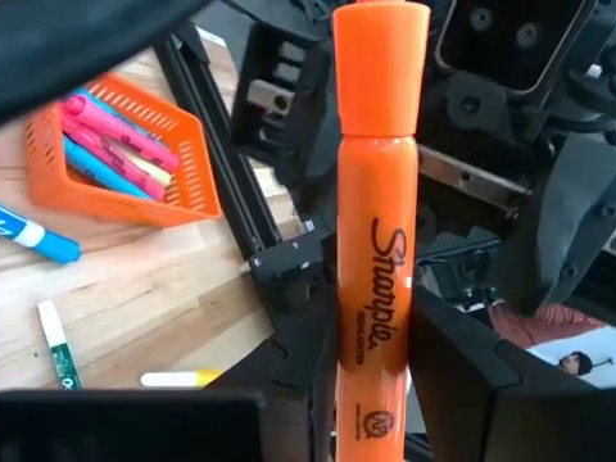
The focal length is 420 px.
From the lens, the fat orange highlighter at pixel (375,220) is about 8.5 cm away.
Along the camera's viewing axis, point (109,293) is 33.4 cm out.
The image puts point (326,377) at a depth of 7.4 cm.
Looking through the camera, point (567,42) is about 14.7 cm away.
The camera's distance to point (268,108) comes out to 17.9 cm.
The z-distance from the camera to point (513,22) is 15.2 cm.
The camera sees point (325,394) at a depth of 7.3 cm.
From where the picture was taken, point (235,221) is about 50.3 cm away.
